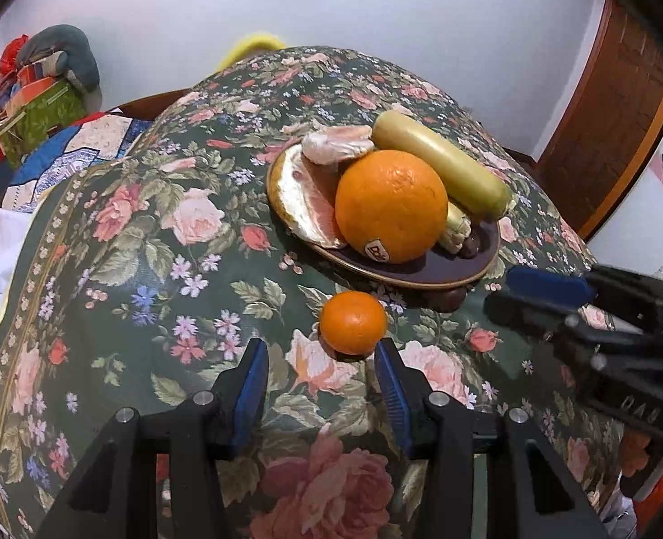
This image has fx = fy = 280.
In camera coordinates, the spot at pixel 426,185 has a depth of 13.5 cm.
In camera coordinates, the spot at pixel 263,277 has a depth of 15.3 cm.
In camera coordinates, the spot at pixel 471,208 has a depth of 17.1 cm.
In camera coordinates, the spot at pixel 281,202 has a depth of 15.2 cm.
